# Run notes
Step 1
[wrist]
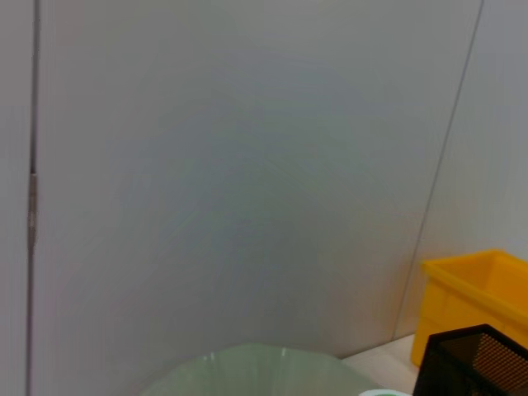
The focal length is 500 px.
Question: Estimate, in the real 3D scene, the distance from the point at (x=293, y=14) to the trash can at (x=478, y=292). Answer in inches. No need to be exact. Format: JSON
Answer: {"result_in": 12}

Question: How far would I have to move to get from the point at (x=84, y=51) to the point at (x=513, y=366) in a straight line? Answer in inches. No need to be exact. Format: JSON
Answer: {"result_in": 15}

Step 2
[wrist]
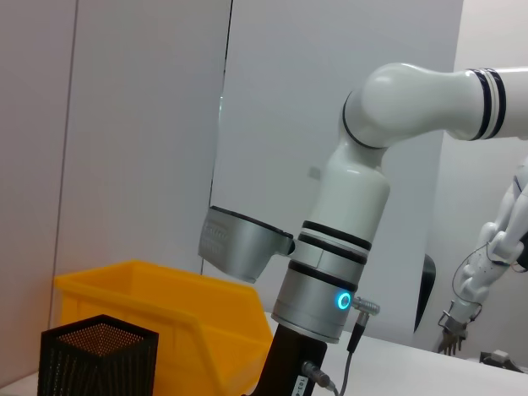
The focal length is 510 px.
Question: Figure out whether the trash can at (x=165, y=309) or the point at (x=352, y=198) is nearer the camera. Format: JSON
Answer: {"result": "point at (x=352, y=198)"}

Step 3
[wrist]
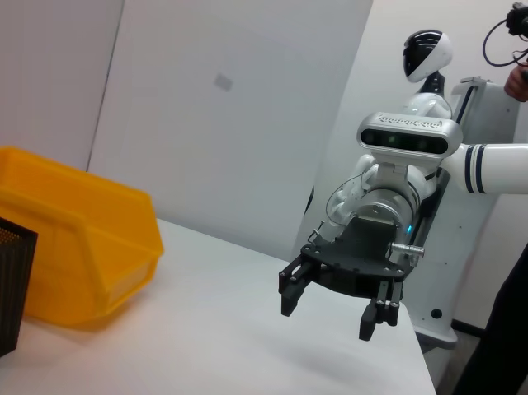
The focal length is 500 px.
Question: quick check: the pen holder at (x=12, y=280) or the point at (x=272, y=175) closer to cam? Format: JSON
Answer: {"result": "pen holder at (x=12, y=280)"}

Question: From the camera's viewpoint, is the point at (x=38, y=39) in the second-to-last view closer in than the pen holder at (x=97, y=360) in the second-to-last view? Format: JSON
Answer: {"result": false}

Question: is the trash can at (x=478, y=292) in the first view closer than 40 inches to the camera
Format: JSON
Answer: {"result": true}

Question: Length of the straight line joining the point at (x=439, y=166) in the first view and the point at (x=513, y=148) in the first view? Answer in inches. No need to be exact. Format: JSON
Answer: {"result_in": 6}

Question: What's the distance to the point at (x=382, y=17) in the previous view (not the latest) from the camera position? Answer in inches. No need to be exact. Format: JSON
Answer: {"result_in": 34}

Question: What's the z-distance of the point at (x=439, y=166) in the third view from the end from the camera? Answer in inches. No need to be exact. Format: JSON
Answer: {"result_in": 21}

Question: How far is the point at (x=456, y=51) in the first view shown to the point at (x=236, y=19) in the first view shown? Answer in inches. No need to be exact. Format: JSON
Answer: {"result_in": 10}

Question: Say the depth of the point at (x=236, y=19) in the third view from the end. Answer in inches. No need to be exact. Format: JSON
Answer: {"result_in": 13}

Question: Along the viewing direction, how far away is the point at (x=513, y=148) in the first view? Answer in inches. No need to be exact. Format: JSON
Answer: {"result_in": 25}

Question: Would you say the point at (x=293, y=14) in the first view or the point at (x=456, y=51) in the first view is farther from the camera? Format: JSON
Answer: {"result": "point at (x=456, y=51) in the first view"}

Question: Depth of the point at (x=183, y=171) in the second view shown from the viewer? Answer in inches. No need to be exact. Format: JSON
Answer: {"result_in": 34}

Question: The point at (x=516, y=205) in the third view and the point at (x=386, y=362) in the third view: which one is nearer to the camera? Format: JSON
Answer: {"result": "point at (x=386, y=362) in the third view"}

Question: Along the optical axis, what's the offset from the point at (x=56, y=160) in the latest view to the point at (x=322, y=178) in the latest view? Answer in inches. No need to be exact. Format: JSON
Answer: {"result_in": 72}

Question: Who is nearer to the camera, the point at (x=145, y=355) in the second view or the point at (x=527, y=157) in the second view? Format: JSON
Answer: {"result": "point at (x=145, y=355) in the second view"}

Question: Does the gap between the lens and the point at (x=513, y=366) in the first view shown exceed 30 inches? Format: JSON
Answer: {"result": false}

